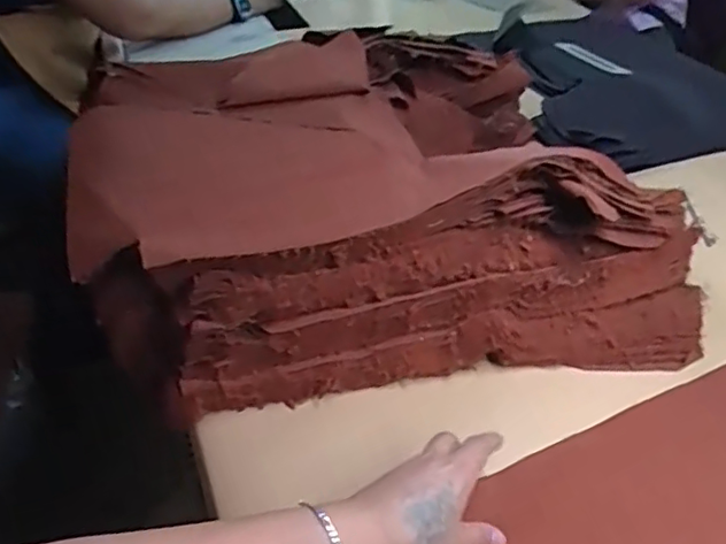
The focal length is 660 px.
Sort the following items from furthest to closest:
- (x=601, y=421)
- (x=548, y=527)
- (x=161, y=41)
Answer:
(x=161, y=41) > (x=601, y=421) > (x=548, y=527)

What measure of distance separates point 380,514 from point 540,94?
2.346 feet

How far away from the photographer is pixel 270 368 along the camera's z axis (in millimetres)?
525

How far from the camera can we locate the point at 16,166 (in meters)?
1.20

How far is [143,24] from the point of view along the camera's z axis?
3.673ft

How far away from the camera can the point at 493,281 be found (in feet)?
1.82

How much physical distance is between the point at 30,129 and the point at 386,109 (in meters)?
0.72

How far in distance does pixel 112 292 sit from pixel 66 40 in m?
0.73

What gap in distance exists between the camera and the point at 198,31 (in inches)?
46.84

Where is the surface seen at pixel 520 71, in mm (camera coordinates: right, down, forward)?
(212, -265, 869)

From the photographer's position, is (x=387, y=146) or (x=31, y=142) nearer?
(x=387, y=146)

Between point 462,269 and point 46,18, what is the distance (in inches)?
34.30

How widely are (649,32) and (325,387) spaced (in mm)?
1275

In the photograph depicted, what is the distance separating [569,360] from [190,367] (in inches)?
12.52

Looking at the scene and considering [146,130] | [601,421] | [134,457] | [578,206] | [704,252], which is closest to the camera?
[601,421]

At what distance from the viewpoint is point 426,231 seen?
0.56 m

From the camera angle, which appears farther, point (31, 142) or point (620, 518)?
point (31, 142)

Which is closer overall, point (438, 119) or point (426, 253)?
point (426, 253)

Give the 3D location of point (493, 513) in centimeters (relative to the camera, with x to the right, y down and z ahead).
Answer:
(9.2, 16.9, 44.7)

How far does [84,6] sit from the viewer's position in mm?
1074

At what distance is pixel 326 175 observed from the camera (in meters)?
0.65

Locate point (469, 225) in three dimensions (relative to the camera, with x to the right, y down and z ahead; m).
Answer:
(0.093, -0.039, 0.566)

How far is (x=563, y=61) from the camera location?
1062 millimetres
